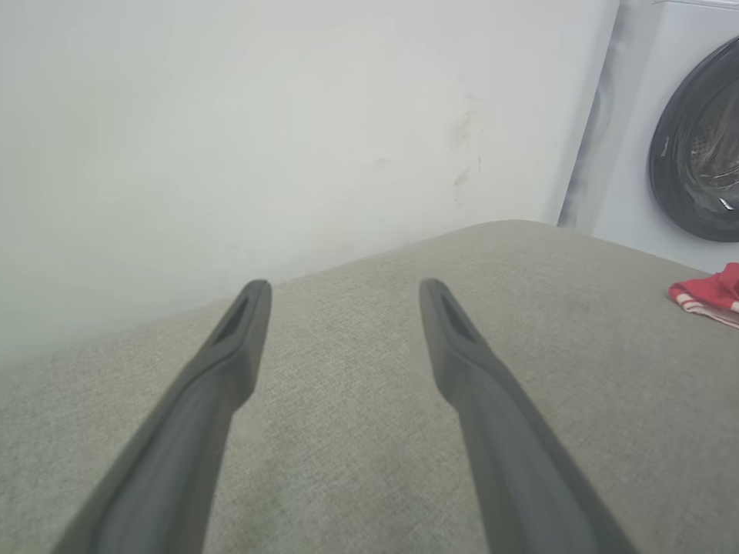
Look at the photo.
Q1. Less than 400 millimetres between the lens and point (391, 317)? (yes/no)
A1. Yes.

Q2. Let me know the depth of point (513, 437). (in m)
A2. 0.064 metres.

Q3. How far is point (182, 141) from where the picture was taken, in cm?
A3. 39.9 centimetres.

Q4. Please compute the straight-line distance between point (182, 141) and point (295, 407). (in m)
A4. 0.332 metres.

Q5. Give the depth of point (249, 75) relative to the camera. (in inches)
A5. 16.4 inches.

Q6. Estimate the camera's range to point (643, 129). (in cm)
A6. 86.5 centimetres.

